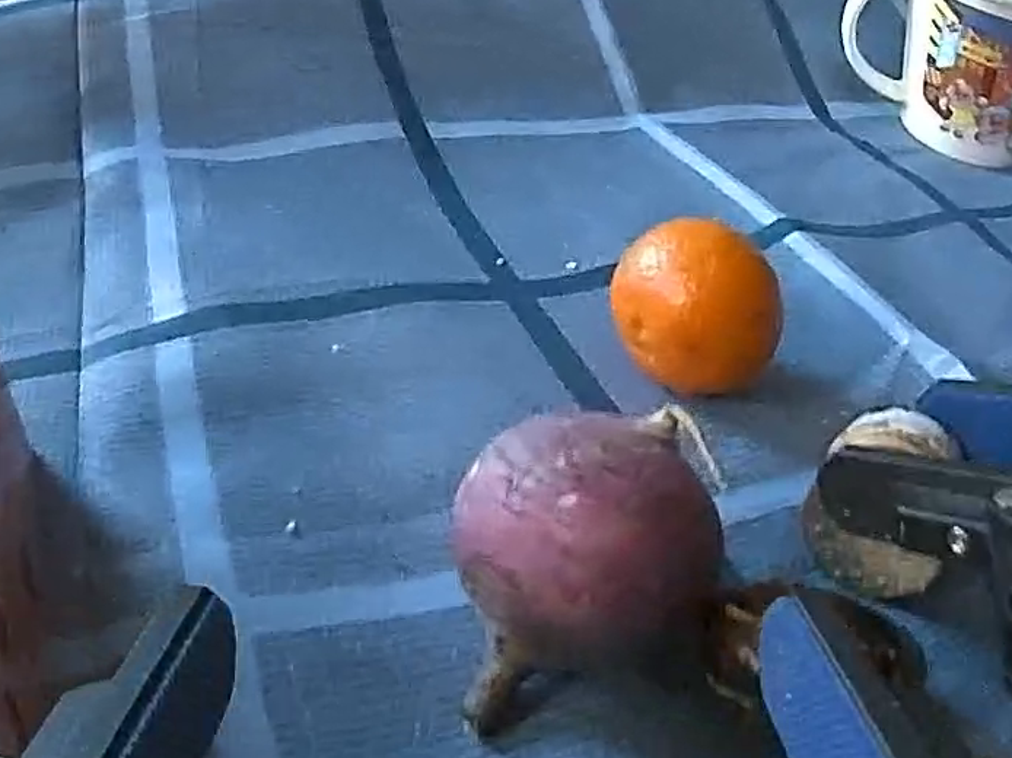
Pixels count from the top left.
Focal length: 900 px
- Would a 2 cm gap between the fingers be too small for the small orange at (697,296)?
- yes
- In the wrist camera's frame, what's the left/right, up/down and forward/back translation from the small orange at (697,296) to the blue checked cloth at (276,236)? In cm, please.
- 12.1 cm to the left, 2.5 cm up, 6.8 cm forward
